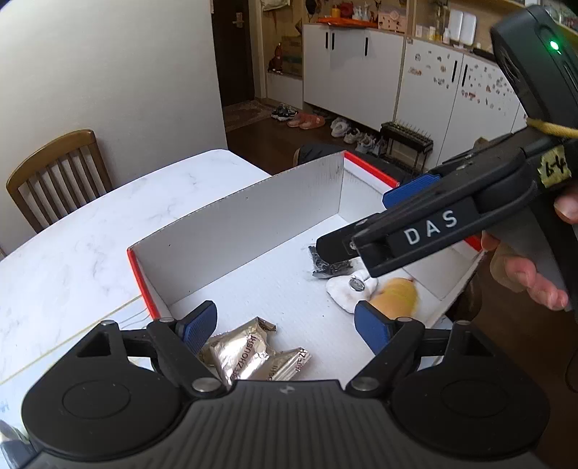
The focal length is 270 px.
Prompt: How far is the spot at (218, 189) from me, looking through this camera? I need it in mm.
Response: Roughly 462 mm from the viewpoint.

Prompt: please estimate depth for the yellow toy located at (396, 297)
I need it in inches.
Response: Roughly 10.2 in from the viewpoint.

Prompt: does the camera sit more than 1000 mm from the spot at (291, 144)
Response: yes

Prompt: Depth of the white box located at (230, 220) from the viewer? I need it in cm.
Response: Its depth is about 28.7 cm.

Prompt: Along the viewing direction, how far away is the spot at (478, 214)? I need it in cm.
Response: Maybe 8.0 cm.

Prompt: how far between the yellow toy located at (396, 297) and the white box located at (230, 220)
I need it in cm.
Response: Just about 19.3 cm.

